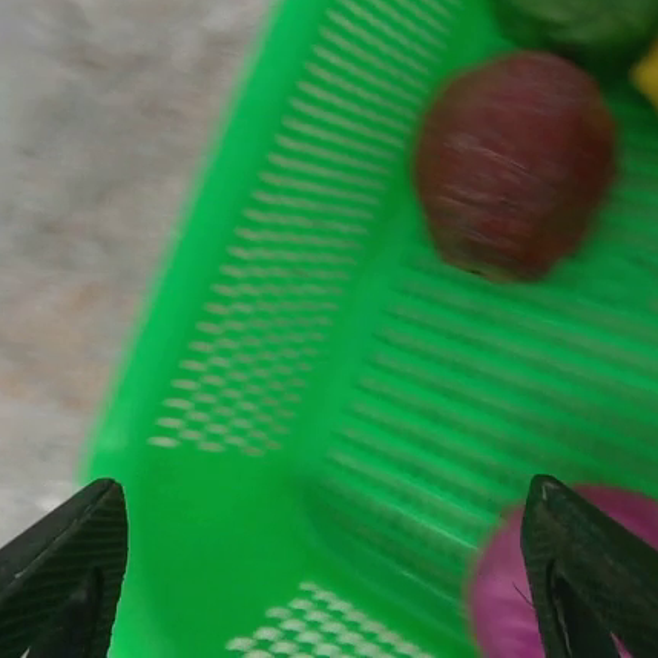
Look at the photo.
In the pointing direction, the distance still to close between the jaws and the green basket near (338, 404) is 0.148 m.
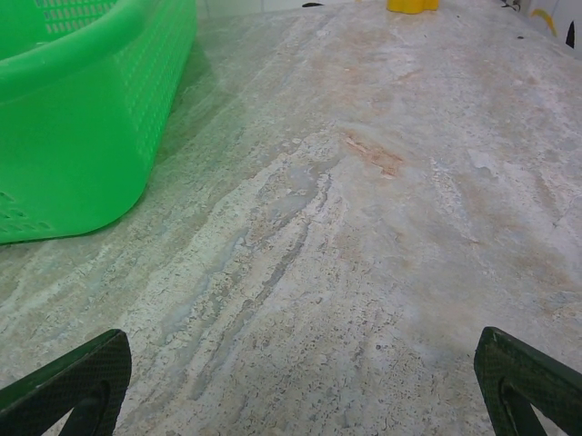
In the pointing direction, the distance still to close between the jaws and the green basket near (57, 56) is 0.049 m.
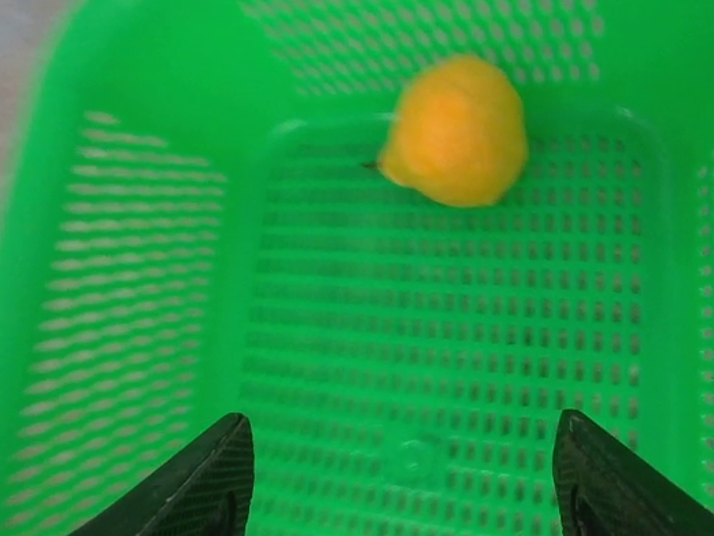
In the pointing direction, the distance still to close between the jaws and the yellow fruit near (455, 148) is 0.115 m.
